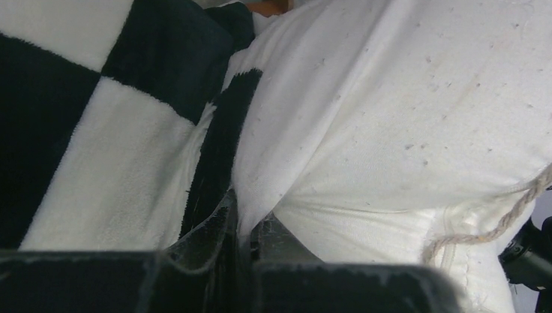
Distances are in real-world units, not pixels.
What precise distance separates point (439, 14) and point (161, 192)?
162mm

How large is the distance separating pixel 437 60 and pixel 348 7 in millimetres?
44

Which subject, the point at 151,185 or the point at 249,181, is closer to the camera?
the point at 249,181

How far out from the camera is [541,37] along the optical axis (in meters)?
0.137

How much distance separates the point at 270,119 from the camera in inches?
5.13

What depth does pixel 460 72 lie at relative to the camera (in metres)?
0.136

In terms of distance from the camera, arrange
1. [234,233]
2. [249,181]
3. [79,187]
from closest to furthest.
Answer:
[234,233], [249,181], [79,187]

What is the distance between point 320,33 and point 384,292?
0.126 m

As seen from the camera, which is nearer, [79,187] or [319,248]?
[319,248]

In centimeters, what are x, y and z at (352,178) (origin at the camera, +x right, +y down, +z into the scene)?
(3.1, 0.9, 13.1)

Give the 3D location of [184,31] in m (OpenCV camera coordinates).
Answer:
(-0.056, -0.076, 0.194)

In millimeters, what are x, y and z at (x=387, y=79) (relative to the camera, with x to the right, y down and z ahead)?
(45, -31, 134)

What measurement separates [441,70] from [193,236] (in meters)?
0.118

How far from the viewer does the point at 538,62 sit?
0.137m

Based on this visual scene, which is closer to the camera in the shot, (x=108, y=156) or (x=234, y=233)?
(x=234, y=233)

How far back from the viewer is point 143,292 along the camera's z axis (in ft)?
0.104

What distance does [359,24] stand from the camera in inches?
5.38

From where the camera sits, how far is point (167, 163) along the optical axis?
186 mm

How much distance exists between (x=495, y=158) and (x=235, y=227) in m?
0.111

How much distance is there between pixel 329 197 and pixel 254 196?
3.4cm

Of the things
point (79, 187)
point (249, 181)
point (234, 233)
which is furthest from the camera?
point (79, 187)

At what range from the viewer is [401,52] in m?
0.136

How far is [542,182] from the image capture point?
14.6 centimetres
